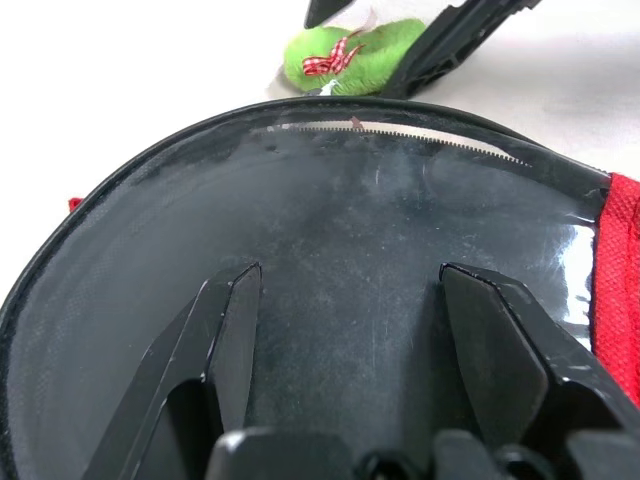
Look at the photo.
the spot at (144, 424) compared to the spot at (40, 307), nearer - the spot at (144, 424)
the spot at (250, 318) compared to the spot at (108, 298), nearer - the spot at (250, 318)
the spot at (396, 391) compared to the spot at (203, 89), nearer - the spot at (396, 391)
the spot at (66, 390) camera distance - 10.4 centimetres
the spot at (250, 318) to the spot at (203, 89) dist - 17.7 centimetres
